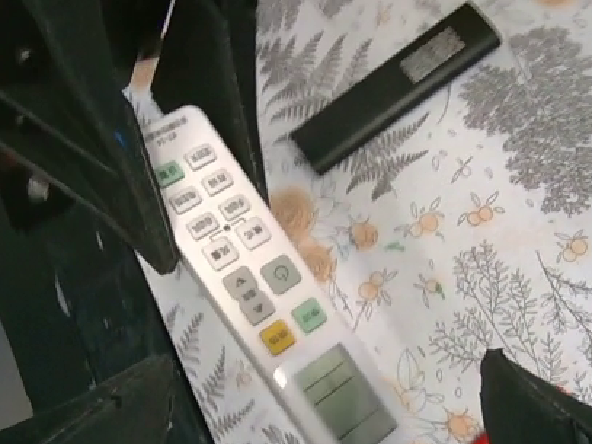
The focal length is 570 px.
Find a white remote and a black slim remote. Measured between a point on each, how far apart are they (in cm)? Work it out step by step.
White remote: at (320, 371), depth ~ 20.4 cm
Black slim remote: at (463, 37), depth ~ 38.0 cm
Offset across the image ~ 21.9 cm
Depth offset = 38.0 - 20.4 = 17.6 cm
Distance = sqrt(offset across the image**2 + depth offset**2) = sqrt(21.9**2 + 17.6**2) = 28.1 cm
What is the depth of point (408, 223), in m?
0.382
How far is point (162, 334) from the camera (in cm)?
41.2
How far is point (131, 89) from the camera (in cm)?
45.1
